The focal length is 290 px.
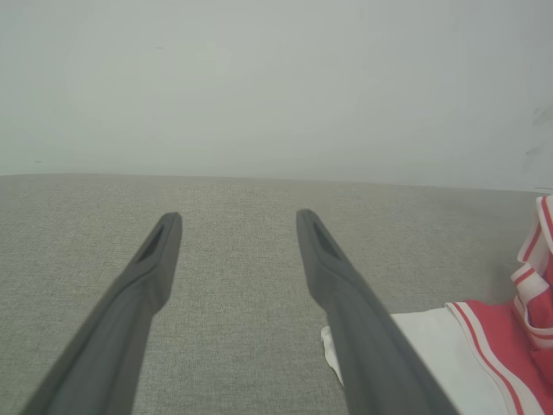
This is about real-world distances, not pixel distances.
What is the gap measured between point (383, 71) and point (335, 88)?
0.10 m

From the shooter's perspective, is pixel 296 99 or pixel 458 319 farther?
pixel 296 99

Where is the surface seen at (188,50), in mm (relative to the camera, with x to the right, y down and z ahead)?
(-155, -276, 487)

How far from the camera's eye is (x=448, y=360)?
0.22m

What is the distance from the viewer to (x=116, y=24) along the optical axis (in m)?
0.45

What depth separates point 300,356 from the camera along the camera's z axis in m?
0.21

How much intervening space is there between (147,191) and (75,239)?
11.6cm

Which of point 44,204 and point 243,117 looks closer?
point 44,204

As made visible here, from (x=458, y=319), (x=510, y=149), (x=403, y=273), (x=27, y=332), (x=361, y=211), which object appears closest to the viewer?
(x=27, y=332)

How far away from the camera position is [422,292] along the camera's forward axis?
281mm

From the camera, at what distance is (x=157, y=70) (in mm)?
497

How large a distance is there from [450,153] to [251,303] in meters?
0.65

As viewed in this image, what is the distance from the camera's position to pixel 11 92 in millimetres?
475

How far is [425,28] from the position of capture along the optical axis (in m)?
0.53

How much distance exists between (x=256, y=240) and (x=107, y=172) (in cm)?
44.8

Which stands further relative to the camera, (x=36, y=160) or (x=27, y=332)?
(x=36, y=160)

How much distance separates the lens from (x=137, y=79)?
49.9 cm

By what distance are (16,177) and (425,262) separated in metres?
0.56

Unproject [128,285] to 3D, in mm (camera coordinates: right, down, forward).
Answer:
(-36, 19, 69)

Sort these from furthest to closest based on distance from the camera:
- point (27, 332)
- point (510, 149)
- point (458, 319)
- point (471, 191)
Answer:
point (510, 149)
point (471, 191)
point (458, 319)
point (27, 332)

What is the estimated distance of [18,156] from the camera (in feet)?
1.77

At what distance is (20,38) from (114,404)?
0.64 meters

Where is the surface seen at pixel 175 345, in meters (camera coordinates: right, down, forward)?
(-0.073, 0.100, 0.206)
